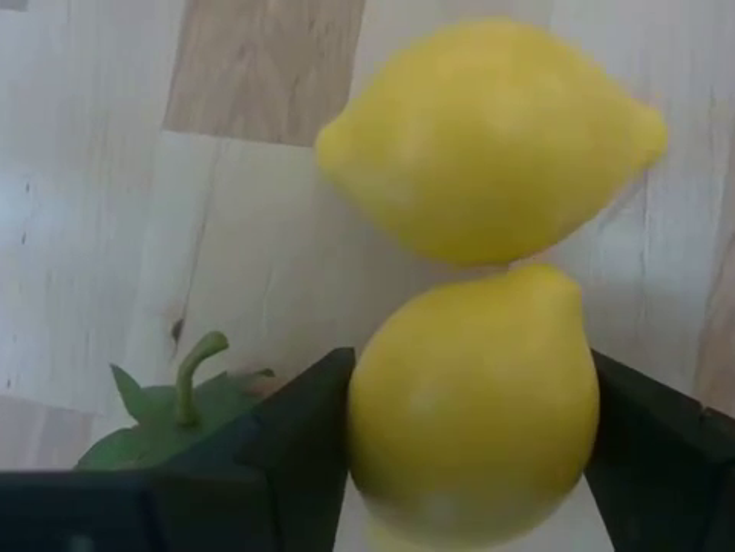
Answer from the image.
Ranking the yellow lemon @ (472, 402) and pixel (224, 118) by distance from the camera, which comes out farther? Out of the yellow lemon @ (472, 402) and pixel (224, 118), the one further from the camera is pixel (224, 118).
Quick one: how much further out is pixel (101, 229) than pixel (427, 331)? The camera's distance to pixel (101, 229) is greater than its distance to pixel (427, 331) by 55 mm.
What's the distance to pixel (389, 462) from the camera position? The camera sees pixel (389, 462) at a depth of 77 mm.
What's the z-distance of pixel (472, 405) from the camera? Pixel (472, 405) sits 72 mm from the camera.
